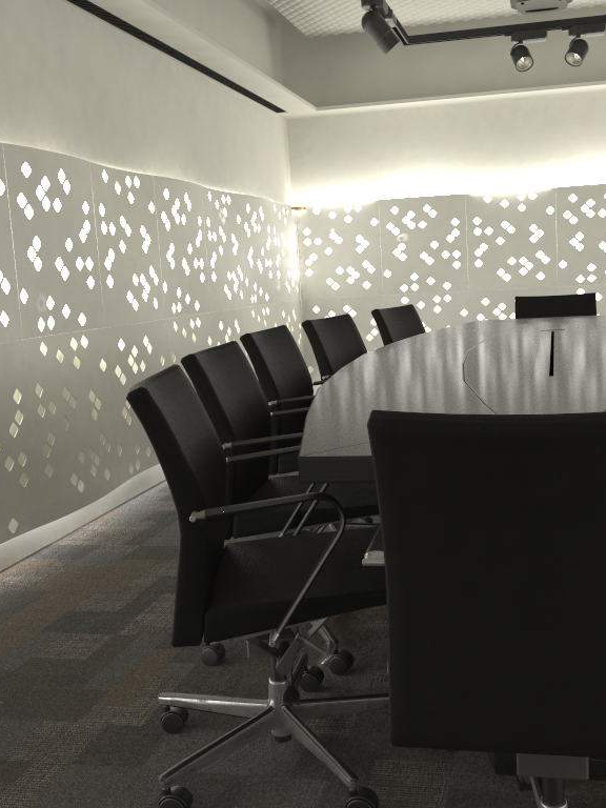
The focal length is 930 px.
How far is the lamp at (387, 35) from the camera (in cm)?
416.4
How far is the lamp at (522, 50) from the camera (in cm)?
465.8
